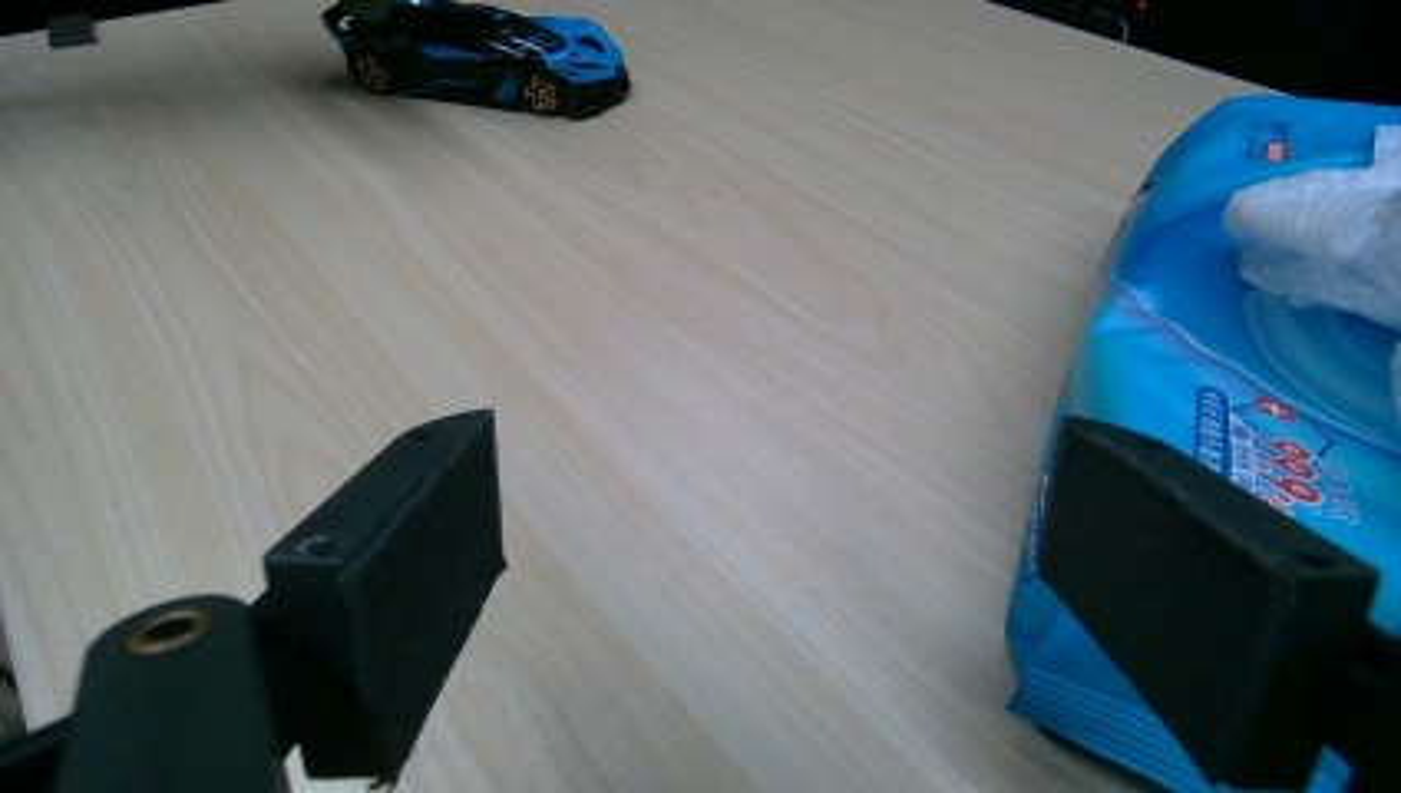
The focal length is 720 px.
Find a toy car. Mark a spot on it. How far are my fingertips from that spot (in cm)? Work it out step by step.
Where the fingertips would meet: at (756, 438), depth ≈ 11.2 cm
Toy car: at (474, 54), depth ≈ 34.6 cm
Ahead = object depth - fingertip depth = 34.6 - 11.2 = 23.4 cm
Right of the fingertips ≈ -11.8 cm
Down from the fingertips ≈ -17.2 cm
Distance = sqrt(ahead^2 + right^2 + down^2) = sqrt(23.4^2 + (-11.8)^2 + (-17.2)^2) = 31.3 cm
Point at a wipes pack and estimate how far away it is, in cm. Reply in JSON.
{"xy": [1234, 368], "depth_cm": 15.5}
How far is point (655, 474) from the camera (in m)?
0.200
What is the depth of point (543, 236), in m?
0.281
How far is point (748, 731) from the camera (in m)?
0.151
